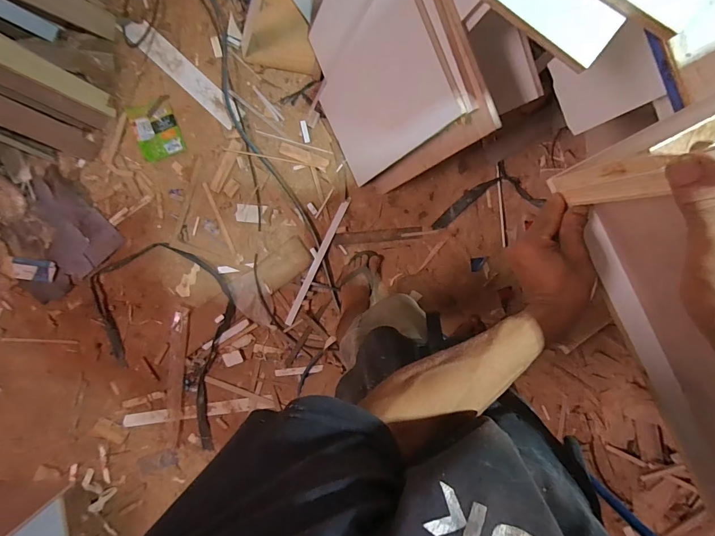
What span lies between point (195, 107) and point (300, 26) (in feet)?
1.423

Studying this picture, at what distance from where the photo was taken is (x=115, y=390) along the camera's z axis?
4.620 feet

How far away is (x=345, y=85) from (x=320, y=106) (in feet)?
0.515

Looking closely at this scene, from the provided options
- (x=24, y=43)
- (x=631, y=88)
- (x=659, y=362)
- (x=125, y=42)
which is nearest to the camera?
(x=659, y=362)

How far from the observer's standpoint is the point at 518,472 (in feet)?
0.864

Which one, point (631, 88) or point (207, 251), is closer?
point (631, 88)

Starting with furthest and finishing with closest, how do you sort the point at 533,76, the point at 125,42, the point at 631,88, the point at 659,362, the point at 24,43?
the point at 125,42
the point at 24,43
the point at 533,76
the point at 631,88
the point at 659,362

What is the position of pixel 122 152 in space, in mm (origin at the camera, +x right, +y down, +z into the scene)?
(-792, -392, 1264)

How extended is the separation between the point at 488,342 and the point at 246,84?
47.10 inches

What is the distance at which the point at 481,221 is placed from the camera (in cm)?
119.8

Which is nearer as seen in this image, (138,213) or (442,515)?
(442,515)

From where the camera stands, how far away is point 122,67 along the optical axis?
48.76 inches

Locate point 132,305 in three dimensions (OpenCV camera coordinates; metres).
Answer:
(-0.823, 0.137, 1.368)

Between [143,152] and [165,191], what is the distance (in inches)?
5.70

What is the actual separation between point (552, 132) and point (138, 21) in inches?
53.70

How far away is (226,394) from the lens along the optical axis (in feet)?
4.476

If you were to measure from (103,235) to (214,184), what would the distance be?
0.439m

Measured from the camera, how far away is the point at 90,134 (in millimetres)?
1288

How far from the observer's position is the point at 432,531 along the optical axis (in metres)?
0.198

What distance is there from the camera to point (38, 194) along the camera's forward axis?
129.4cm

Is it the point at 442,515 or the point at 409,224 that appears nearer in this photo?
the point at 442,515

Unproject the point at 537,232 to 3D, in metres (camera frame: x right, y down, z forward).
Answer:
(0.191, -0.038, 0.395)

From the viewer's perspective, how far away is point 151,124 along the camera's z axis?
125.1 centimetres
